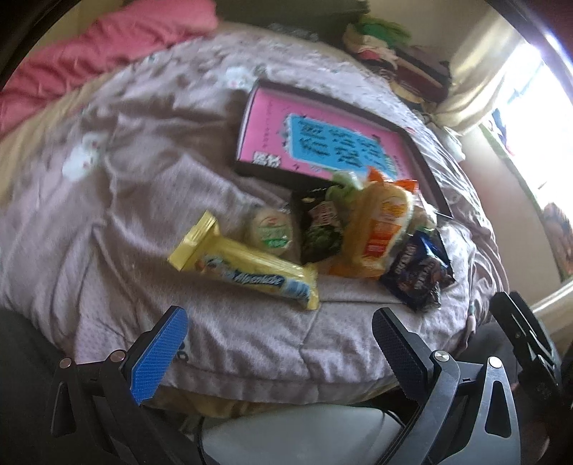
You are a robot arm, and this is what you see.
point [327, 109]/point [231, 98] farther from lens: point [327, 109]
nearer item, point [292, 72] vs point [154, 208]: point [154, 208]
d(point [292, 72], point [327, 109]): 23 centimeters
